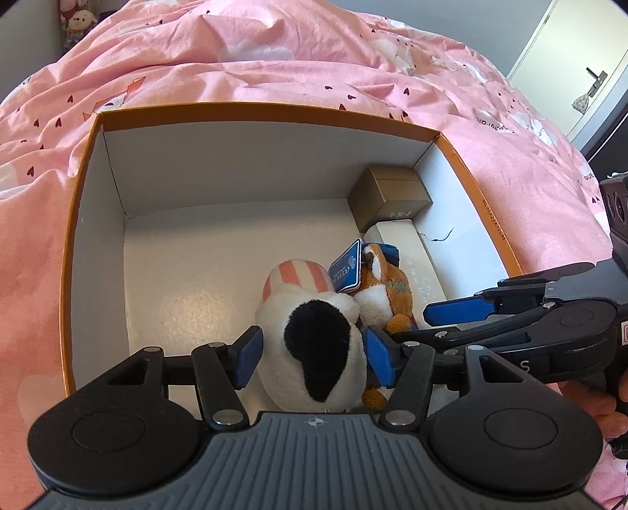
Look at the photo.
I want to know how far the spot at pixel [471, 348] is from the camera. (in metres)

0.089

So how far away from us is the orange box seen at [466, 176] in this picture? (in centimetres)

23.7

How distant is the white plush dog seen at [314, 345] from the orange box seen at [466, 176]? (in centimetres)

21.3

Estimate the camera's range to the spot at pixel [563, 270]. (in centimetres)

15.4

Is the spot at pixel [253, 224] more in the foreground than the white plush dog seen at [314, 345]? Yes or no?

No.

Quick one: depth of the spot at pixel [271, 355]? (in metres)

0.138

